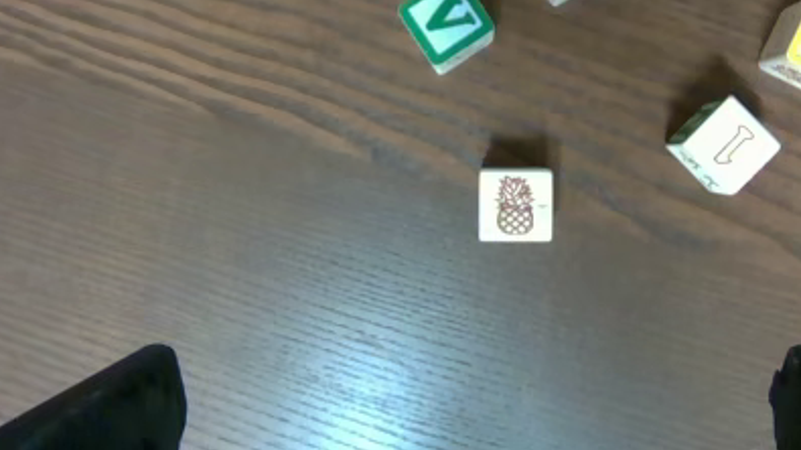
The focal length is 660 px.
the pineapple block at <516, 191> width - 3.0 centimeters
